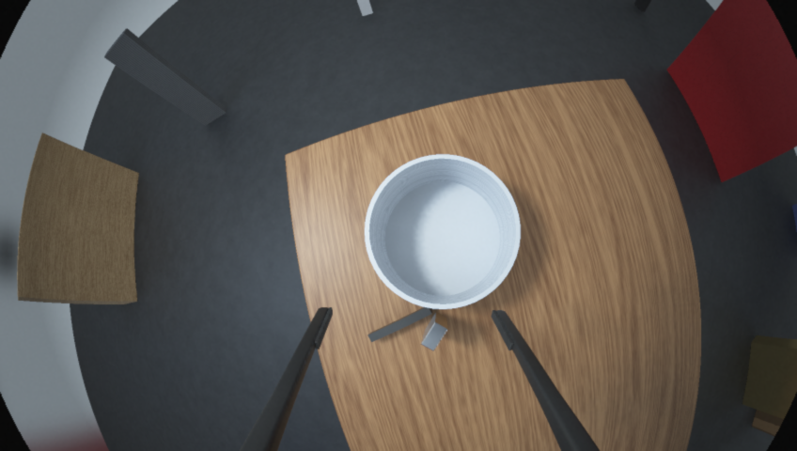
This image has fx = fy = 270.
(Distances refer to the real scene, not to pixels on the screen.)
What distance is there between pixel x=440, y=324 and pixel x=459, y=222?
10.6 cm

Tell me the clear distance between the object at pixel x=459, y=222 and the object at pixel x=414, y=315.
0.6 cm

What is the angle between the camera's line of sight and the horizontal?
77 degrees

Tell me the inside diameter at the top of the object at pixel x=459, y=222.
11.8 cm

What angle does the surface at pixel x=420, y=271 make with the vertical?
90 degrees

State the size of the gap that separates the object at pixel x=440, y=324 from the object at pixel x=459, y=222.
1.1 cm

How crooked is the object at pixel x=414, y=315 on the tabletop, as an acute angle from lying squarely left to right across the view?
28 degrees

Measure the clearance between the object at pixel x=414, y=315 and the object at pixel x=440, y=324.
0.3 cm

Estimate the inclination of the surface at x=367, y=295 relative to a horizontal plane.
0 degrees

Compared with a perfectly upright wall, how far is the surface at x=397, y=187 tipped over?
2 degrees

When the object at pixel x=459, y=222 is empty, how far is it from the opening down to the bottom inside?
5.5 cm

